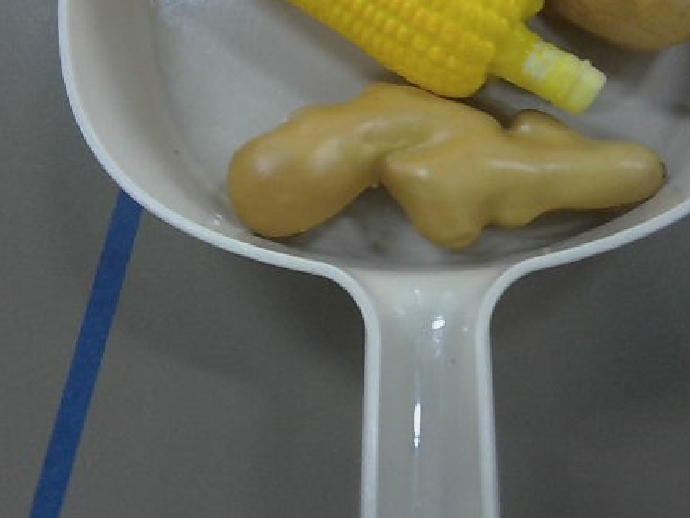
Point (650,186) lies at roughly 0.212 meters from the camera.
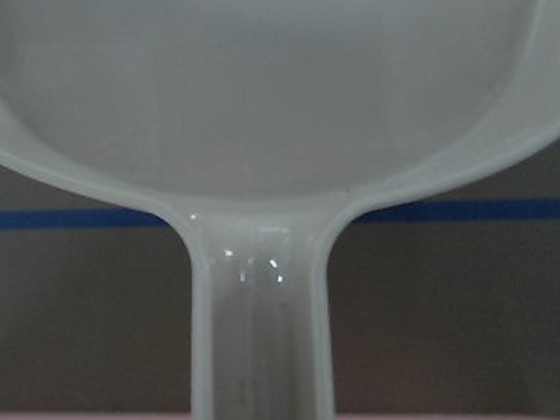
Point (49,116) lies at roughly 0.202 meters from the camera.
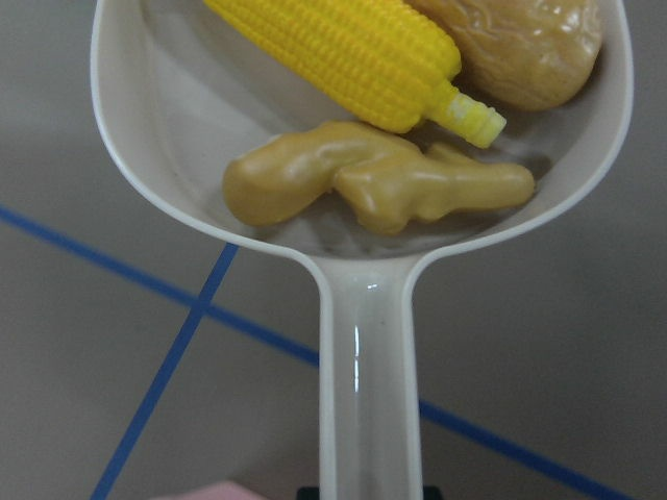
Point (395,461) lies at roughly 0.134 meters from the camera.
